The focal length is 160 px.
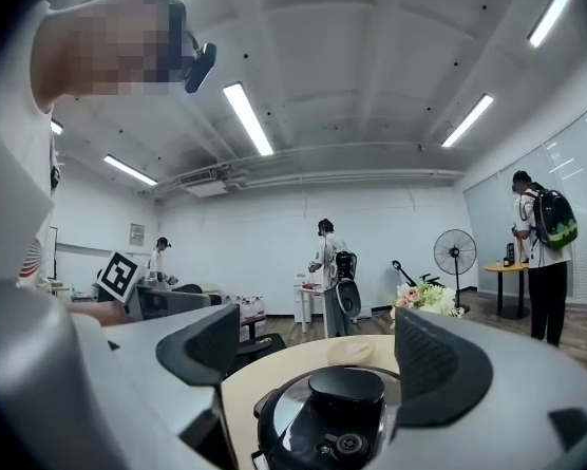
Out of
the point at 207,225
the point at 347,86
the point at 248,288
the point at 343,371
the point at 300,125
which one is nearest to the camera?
the point at 343,371

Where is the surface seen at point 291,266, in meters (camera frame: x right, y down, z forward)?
(-0.038, 0.658, 3.268)

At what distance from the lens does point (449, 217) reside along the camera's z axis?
266.3 cm

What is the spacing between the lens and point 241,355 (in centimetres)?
88.1

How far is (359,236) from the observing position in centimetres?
312.5

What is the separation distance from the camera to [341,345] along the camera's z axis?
0.56m

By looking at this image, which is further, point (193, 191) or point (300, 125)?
point (193, 191)

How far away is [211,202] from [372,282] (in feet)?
14.13

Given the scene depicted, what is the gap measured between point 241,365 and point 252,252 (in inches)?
102.94

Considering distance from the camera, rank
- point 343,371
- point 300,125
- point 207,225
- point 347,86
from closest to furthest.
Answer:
point 343,371, point 347,86, point 300,125, point 207,225

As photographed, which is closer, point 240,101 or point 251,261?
point 240,101

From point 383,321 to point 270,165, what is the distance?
4031 mm

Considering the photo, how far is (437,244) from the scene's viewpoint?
2.15 m

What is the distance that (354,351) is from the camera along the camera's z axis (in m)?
0.50

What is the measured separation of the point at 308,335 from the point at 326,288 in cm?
94.2

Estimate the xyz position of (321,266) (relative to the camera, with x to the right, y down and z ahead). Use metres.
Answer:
(0.360, 0.416, 2.023)

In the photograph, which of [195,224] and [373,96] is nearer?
[373,96]

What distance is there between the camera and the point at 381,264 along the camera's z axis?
2931 mm

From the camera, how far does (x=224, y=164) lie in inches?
108.40

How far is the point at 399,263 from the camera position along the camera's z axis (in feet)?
8.41

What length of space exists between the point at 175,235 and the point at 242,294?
8.704 ft

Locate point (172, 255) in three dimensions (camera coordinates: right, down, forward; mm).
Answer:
(-3401, 568, 3970)

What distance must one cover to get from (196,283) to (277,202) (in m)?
2.81
